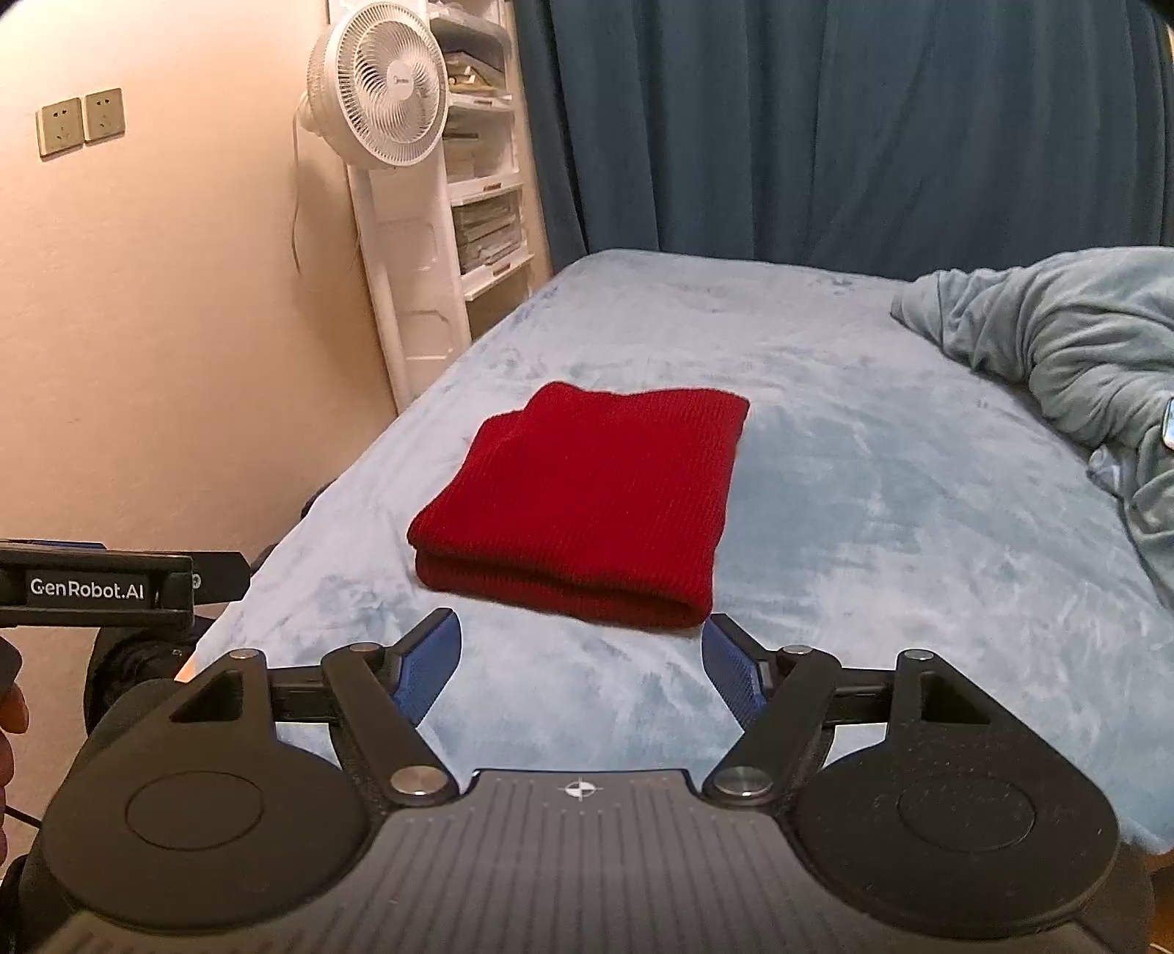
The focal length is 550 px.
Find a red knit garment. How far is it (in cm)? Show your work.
Pixel: (585, 505)
Edges: (460, 469), (724, 518)
Size in the image = √((724 - 460)² + (518 - 469)²) = 269 px
Physical size ≈ 23.9 cm
Distance = focal length · physical size / size in the image = 550 · 23.9 / 269 = 48.9 cm
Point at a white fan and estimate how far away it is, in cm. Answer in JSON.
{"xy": [376, 78], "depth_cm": 69.1}
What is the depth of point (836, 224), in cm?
128.1
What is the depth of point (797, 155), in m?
1.225
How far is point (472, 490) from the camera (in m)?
0.479
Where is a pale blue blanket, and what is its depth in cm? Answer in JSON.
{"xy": [907, 505], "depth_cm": 53.7}
